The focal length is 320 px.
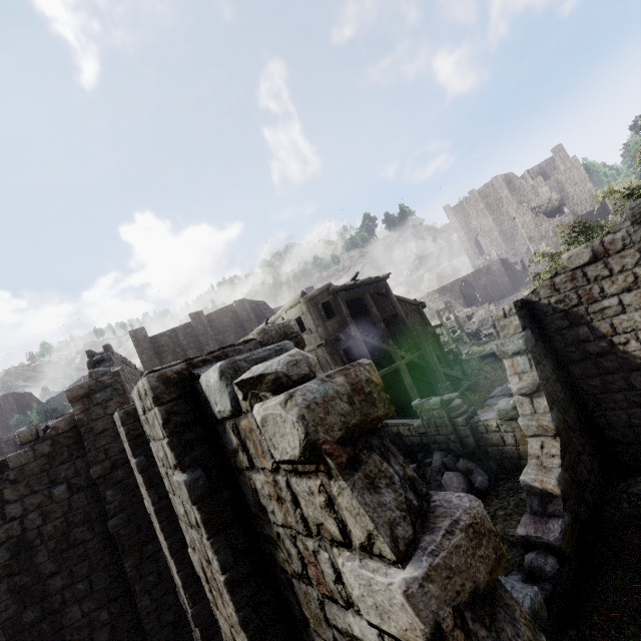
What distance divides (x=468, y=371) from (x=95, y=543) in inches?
931

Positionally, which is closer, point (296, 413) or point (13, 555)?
point (296, 413)

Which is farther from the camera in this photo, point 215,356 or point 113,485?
point 113,485

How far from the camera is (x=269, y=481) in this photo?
2539 mm

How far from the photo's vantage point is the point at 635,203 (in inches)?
281

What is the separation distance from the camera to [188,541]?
3.80 metres

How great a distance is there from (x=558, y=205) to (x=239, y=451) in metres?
62.7

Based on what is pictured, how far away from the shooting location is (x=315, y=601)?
249cm

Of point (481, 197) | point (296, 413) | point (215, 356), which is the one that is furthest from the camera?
point (481, 197)

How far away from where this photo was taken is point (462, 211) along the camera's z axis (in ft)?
202

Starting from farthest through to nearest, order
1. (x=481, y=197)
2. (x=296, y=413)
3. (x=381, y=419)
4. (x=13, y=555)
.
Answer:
(x=481, y=197)
(x=13, y=555)
(x=381, y=419)
(x=296, y=413)

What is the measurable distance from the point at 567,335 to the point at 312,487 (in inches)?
377

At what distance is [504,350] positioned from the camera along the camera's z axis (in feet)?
28.7

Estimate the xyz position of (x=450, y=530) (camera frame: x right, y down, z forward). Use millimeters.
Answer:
(720, 1164, 1778)

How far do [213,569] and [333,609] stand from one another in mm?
1418

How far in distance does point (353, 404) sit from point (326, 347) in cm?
1508

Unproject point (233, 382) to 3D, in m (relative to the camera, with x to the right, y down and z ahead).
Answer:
(-0.64, 0.45, 2.36)

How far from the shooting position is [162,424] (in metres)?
3.12

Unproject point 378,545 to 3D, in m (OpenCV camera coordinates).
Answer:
(0.30, 1.19, 1.69)

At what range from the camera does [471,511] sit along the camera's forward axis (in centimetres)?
189

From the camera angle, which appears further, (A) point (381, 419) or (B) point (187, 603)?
(B) point (187, 603)

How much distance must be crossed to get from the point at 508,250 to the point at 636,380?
2158 inches

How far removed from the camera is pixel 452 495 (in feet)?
6.78
